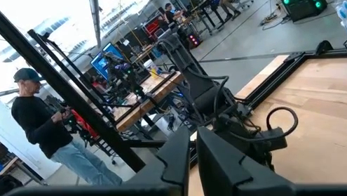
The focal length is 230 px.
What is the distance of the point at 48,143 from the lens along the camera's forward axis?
6.812 ft

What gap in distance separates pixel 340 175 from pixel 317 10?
11.773 feet

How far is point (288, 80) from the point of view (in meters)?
0.836

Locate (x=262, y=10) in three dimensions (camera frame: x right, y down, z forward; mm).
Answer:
(2059, -2012, 5222)

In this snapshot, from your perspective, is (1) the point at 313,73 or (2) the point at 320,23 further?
(2) the point at 320,23

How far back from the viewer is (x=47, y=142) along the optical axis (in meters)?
2.070

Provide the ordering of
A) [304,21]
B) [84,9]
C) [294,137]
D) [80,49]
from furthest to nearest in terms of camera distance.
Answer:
[80,49] → [84,9] → [304,21] → [294,137]

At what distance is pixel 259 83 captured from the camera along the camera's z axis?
37.18 inches

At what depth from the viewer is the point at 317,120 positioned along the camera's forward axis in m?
0.595

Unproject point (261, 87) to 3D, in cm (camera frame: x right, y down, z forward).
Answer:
(34.4, -4.1, 88.3)

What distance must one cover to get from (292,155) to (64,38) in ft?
16.431

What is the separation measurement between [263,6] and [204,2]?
1.457 meters

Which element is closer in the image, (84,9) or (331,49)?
(331,49)

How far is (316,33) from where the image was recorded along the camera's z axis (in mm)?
2879

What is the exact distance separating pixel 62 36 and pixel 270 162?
5.017 meters

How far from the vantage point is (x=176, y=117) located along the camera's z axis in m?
2.977

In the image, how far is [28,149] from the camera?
519.1 centimetres
